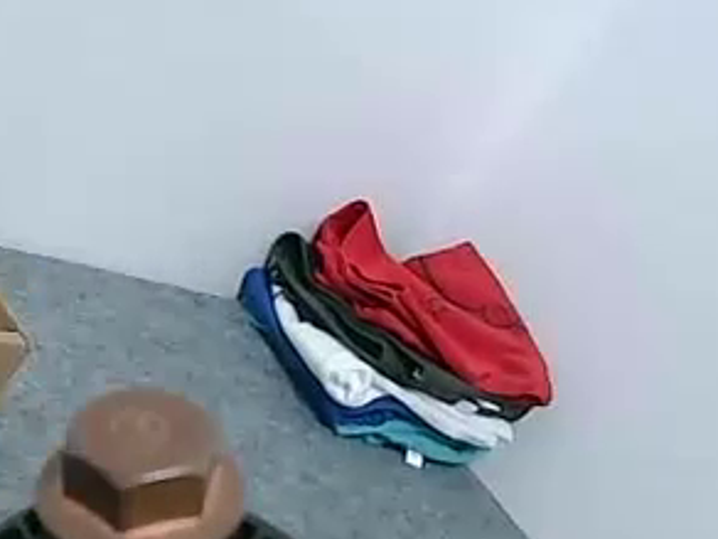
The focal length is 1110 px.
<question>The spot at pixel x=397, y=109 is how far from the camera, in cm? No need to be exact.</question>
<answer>77 cm</answer>
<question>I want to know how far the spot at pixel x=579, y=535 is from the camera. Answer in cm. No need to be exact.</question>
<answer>76 cm</answer>
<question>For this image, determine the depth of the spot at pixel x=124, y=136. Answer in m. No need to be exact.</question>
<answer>0.64 m</answer>
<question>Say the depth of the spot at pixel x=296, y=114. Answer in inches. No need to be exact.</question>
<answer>28 in</answer>
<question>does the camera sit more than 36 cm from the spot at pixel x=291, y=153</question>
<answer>yes</answer>
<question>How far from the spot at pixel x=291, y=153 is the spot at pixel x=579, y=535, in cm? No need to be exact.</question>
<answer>32 cm</answer>
